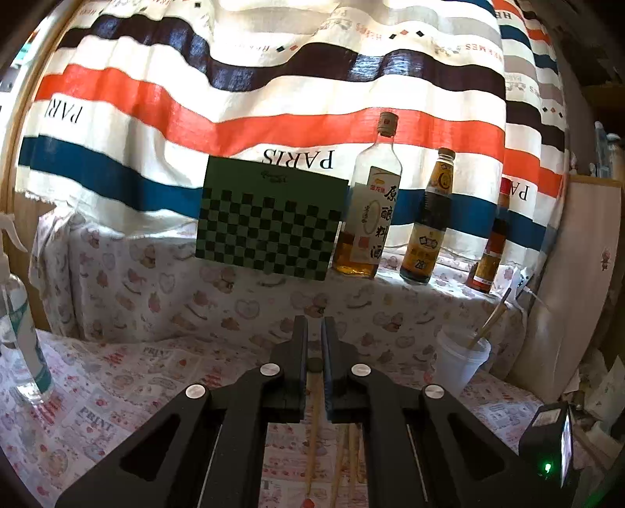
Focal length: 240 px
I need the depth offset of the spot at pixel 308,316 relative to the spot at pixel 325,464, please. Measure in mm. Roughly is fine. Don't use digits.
one hundred fifty-five millimetres
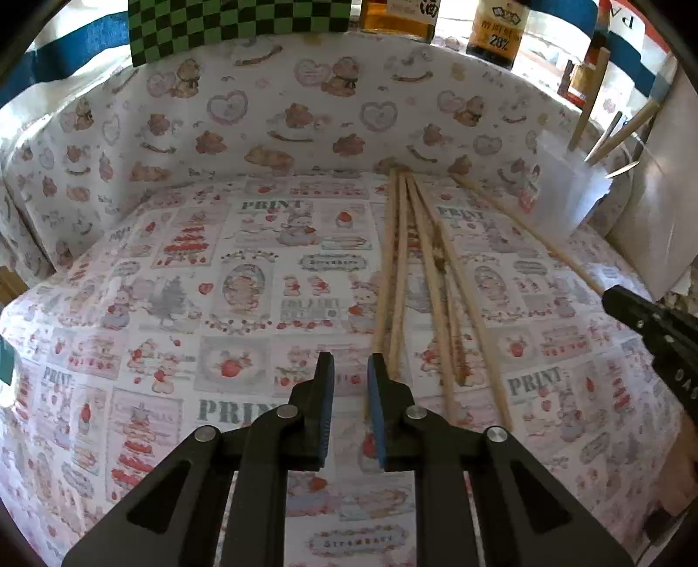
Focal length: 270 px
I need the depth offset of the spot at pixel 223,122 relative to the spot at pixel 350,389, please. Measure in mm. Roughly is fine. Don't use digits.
fifty-one millimetres
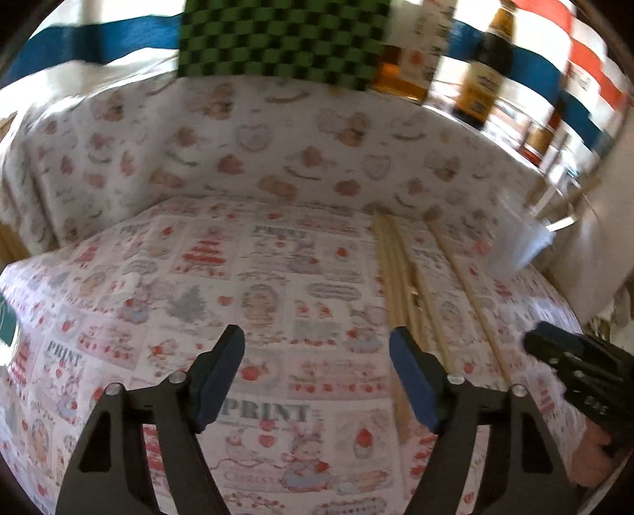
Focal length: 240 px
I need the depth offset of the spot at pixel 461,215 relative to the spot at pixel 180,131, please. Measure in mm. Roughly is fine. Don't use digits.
one hundred eighteen millimetres
